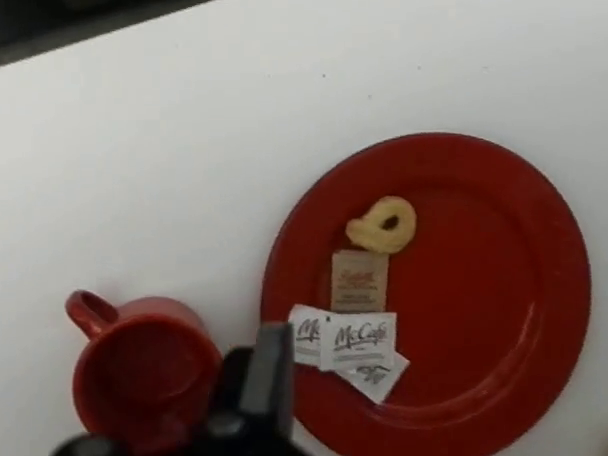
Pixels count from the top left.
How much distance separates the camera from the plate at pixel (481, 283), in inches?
It's roughly 22.2 inches from the lens.
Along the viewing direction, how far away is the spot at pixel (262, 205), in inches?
Close to 21.0 inches.
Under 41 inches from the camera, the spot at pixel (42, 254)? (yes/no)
yes
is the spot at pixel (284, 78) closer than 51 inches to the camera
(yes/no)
yes
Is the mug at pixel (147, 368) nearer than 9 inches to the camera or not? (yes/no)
no
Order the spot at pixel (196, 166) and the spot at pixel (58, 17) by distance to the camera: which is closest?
The closer one is the spot at pixel (196, 166).
